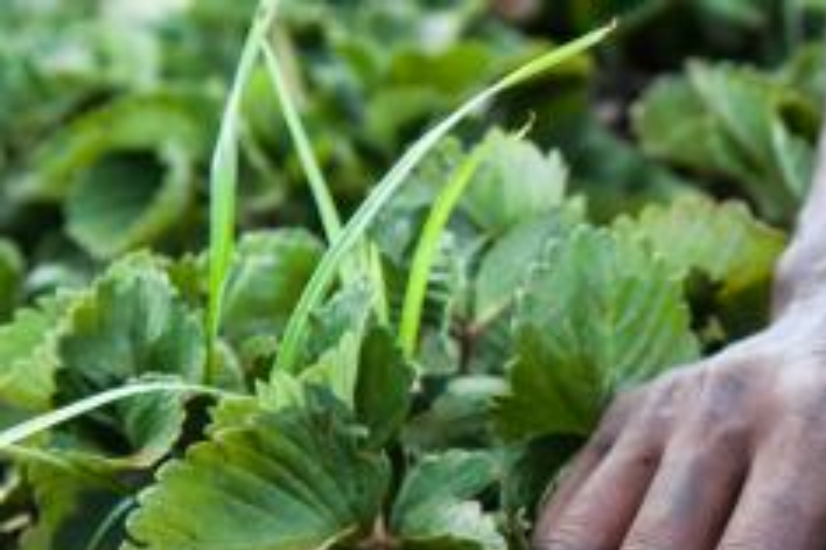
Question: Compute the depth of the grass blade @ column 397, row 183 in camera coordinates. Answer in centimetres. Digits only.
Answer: 102.8

